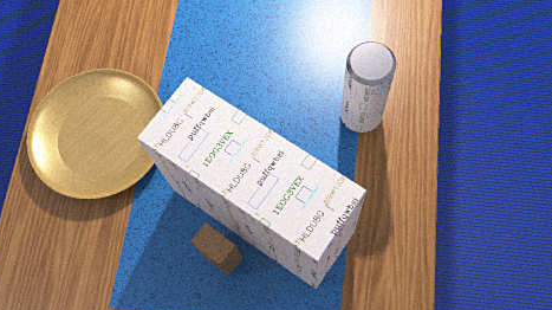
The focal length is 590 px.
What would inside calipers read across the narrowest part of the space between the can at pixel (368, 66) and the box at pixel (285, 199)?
about 0.11 metres

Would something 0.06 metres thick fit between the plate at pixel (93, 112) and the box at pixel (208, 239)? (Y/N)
Y

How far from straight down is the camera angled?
about 21°

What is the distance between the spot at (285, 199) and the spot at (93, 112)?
about 0.35 metres

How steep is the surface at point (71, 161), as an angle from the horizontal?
about 1°

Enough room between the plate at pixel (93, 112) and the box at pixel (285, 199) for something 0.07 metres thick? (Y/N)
N

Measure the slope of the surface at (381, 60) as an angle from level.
about 0°

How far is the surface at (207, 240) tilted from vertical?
about 90°

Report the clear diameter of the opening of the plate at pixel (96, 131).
about 0.17 metres

